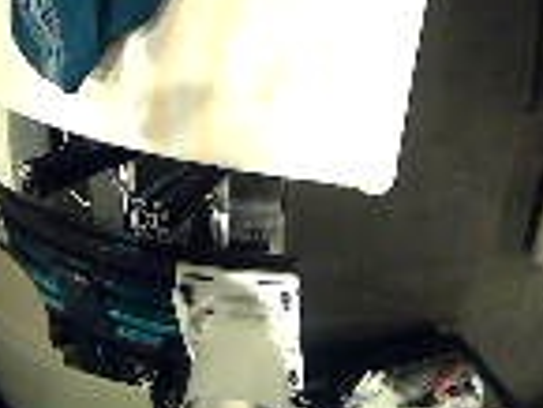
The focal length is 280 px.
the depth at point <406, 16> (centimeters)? 26.9 cm
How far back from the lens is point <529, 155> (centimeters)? 89.6 cm
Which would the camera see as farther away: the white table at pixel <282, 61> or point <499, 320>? Point <499, 320>
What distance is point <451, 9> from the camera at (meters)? 0.750 m
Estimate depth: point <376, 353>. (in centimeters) 130.8 cm
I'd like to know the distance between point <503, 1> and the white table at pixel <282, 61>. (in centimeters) 114.9 cm
